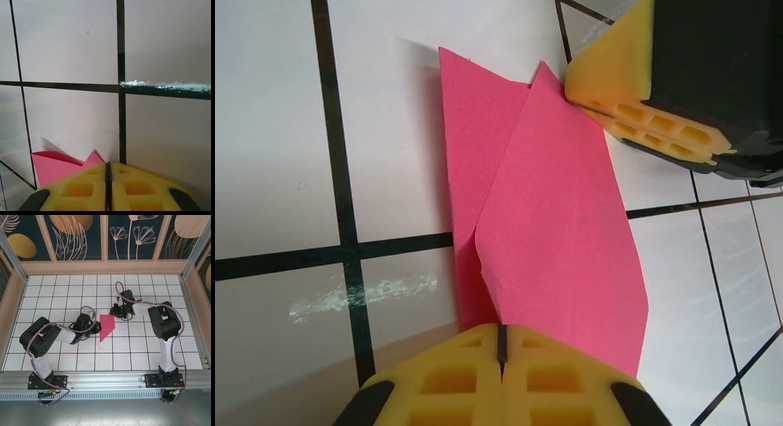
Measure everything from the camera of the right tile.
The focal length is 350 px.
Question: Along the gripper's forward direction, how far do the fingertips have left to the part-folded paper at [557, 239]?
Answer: The gripper's remaining advance to be level with the part-folded paper at [557, 239] is 3.8 cm.

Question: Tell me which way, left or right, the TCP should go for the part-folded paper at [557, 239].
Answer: The part-folded paper at [557, 239] lies to the gripper's right.

